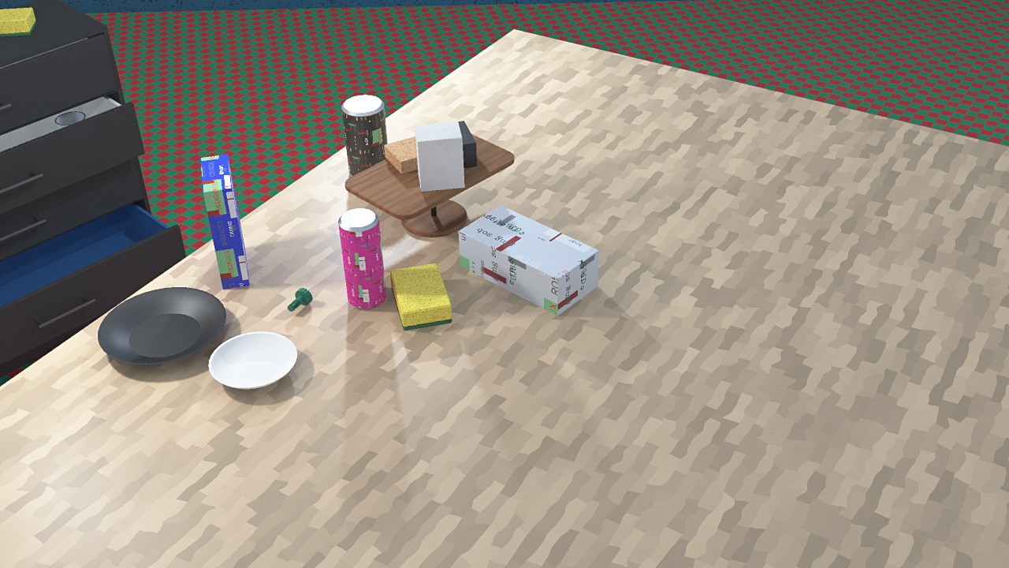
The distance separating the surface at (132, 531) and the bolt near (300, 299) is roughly 0.42 meters.
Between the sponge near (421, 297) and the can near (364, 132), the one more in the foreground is the sponge.
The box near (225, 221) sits 1.57 meters from the camera.
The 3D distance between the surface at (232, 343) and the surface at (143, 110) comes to 2.59 meters.
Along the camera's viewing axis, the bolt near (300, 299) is 1.58 meters out.
